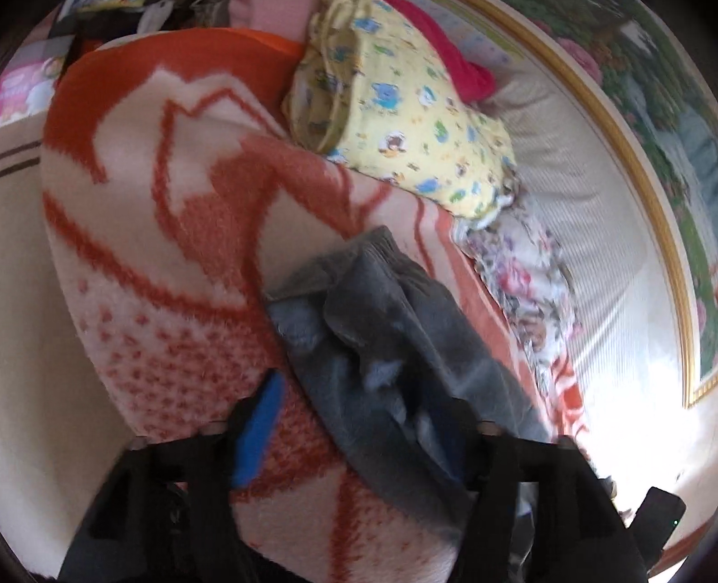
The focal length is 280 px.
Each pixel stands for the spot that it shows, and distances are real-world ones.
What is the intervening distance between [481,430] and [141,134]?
282 mm

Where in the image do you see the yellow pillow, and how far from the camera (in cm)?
[403, 119], 26.2 cm

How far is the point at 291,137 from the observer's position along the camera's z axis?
0.299 metres

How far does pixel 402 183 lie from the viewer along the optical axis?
0.331 metres

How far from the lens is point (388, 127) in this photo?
0.259 metres

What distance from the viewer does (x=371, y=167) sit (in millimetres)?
291

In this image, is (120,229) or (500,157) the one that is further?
(500,157)

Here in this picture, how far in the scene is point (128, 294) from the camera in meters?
0.120

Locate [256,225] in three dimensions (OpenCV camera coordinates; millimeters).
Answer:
(-75, -49, 194)

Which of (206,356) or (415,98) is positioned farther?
(415,98)

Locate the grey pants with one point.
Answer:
(394,341)

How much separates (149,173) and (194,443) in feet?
0.609

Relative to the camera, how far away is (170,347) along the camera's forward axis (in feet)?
0.423

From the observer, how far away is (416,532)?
15.7 centimetres

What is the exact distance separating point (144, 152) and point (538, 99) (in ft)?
2.732

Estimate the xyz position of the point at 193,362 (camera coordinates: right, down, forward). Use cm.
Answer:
(-9.4, 4.0, 13.5)

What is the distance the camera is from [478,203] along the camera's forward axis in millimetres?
433

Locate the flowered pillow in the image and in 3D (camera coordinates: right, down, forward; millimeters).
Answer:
[530, 286], at (349, -12, 491)

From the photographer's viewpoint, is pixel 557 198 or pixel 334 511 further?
pixel 557 198

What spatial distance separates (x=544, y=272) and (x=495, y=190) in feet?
0.720
